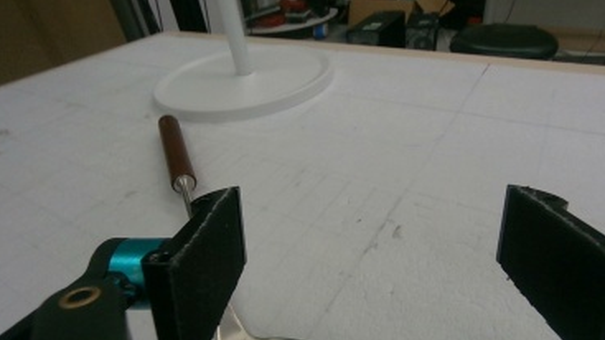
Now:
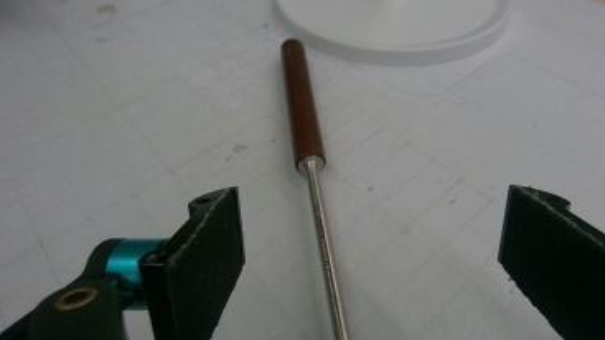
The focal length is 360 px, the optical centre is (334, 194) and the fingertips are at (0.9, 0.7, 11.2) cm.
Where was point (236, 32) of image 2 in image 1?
[122, 124]
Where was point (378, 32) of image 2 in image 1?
[237, 97]
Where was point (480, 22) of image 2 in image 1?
[312, 76]
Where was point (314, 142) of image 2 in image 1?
[185, 167]
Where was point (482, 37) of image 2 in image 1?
[314, 84]
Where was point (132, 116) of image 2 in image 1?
[30, 196]
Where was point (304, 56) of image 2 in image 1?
[176, 122]
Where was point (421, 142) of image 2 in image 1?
[273, 157]
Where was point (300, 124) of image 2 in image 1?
[174, 160]
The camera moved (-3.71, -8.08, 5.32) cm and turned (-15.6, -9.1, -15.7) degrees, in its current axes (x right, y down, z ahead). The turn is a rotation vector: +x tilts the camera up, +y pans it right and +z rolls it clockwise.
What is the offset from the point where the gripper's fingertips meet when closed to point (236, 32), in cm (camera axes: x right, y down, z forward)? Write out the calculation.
In image 1: (122, 124)
Lens distortion: small
Without the rotation = (122, 124) rotated by (15.6, 9.1, 15.7) degrees = (214, -27)
Disparity in y = -27 − 32 = -59 px
Pixels from centre = -27 − 194 = -221 px
Depth = (focal length × move down − pixels from centre × move ahead) ÷ disparity = (360 × (-8.08) − (-221) × 5.32) ÷ (-59) = (-2908.8 − (-1175.72)) ÷ (-59) = -1733.08 ÷ (-59) = 29.4 cm
Right of the camera = (x − centre x) × depth ÷ focal length = (236 − 334) × 29.4 ÷ 360 = -8.0 cm
Down from the camera = (y − centre y) × depth ÷ focal length = (32 − 194) × 29.4 ÷ 360 = -13.2 cm
From the fingertips = (right, down, depth) − fingertips = (-8.0, -13.2, 29.4) − (0.9, 0.7, 11.2) = (-8.9, -13.9, 18.2) cm
Between the fingers? no
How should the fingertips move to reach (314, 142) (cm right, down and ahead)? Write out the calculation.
In image 1: (185, 167)
Lens distortion: small
Without the rotation = (185, 167) rotated by (15.6, 9.1, 15.7) degrees = (266, 35)
Disparity in y = 35 − 142 = -107 px
Pixels from centre = 35 − 194 = -159 px
Depth = (focal length × move down − pixels from centre × move ahead) ÷ disparity = (360 × (-8.08) − (-159) × 5.32) ÷ (-107) = (-2908.8 − (-845.88)) ÷ (-107) = -2062.92 ÷ (-107) = 19.3 cm
Right of the camera = (x − centre x) × depth ÷ focal length = (314 − 334) × 19.3 ÷ 360 = -1.1 cm
Down from the camera = (y − centre y) × depth ÷ focal length = (142 − 194) × 19.3 ÷ 360 = -2.8 cm
From the fingertips = (right, down, depth) − fingertips = (-1.1, -2.8, 19.3) − (0.9, 0.7, 11.2) = (-2.0, -3.5, 8.1) cm
Between the fingers? no
